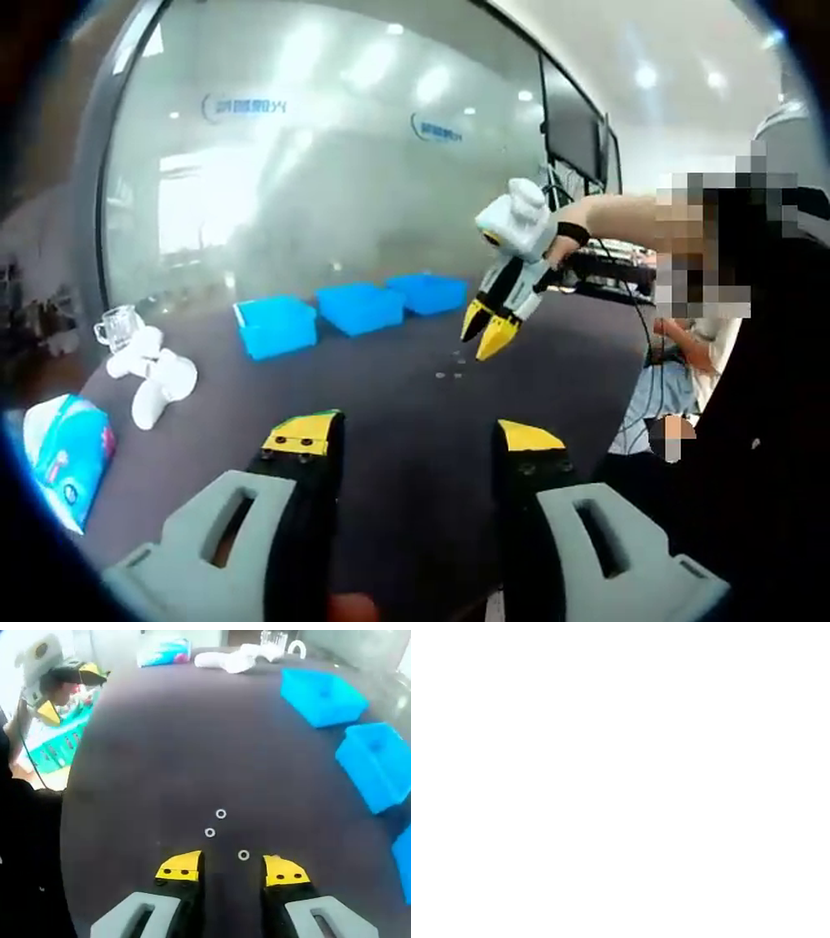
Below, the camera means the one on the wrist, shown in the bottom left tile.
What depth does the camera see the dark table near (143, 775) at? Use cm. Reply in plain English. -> Relative to the camera, the dark table near (143, 775) sits at a depth of 19.1 centimeters.
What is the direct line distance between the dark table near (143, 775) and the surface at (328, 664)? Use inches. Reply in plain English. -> A string stretched from the dark table near (143, 775) to the surface at (328, 664) would measure 27.0 inches.
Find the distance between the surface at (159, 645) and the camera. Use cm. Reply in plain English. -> From the lens, the surface at (159, 645) is about 32.8 centimeters away.
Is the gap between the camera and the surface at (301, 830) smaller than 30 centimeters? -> Yes
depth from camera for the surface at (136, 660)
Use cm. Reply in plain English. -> The estimated depth of the surface at (136, 660) from the camera is 39.9 centimeters.
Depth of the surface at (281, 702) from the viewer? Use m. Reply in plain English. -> Relative to the camera, the surface at (281, 702) sits at a depth of 0.262 meters.
